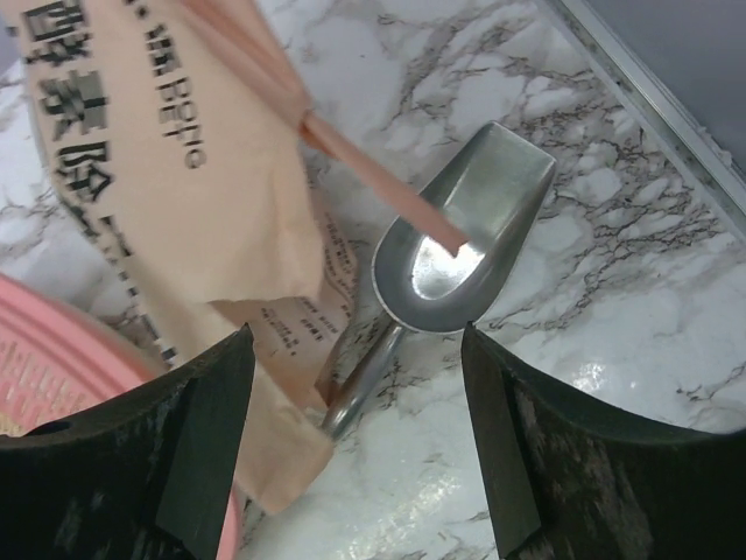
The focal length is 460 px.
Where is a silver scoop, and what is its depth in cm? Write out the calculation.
Position in the image: (491, 189)
Edges: (374, 254), (477, 319)
Size in pixels = √((477 − 374)² + (319 − 254)²) = 122 px
Physical size ≈ 7.6 cm
Distance from the camera = focal length × physical size / size in pixels = 460 × 7.6 / 122 = 28.7 cm
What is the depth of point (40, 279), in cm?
36.6
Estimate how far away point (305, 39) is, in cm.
33.8
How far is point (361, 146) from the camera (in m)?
0.330
